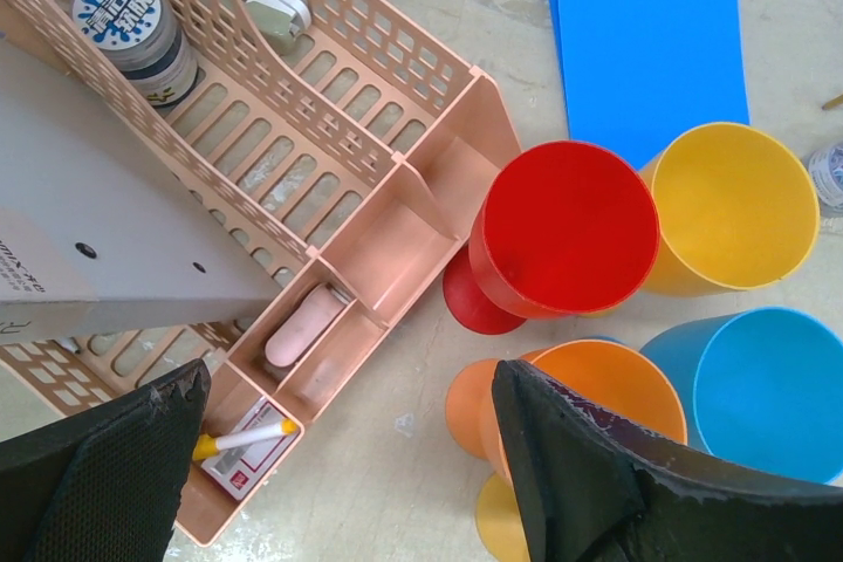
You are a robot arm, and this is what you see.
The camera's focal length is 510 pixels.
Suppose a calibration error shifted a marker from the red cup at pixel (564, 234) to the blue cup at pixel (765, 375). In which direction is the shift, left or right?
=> right
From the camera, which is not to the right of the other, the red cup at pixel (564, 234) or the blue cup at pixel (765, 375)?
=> the red cup
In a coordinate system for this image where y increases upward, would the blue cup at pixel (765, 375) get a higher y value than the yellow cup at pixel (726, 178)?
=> no
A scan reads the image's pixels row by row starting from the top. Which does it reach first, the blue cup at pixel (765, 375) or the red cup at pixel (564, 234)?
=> the red cup
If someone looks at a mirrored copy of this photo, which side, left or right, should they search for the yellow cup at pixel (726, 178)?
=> left
